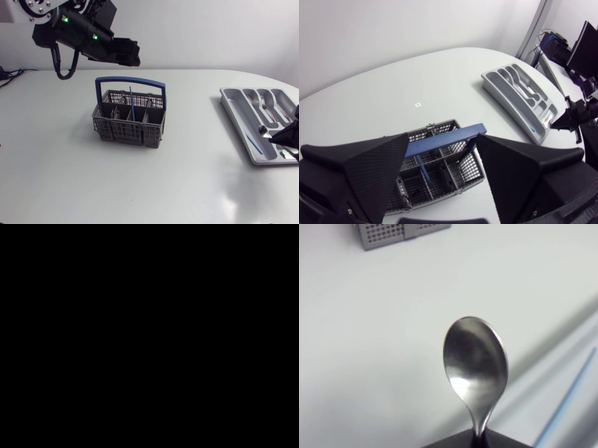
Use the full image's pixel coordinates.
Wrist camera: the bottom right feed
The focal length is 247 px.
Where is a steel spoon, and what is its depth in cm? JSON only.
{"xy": [472, 374], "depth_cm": 10.3}
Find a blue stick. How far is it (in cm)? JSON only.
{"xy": [569, 395], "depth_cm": 24.1}
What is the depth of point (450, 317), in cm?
26.7
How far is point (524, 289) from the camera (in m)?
0.302
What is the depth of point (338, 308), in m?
0.256
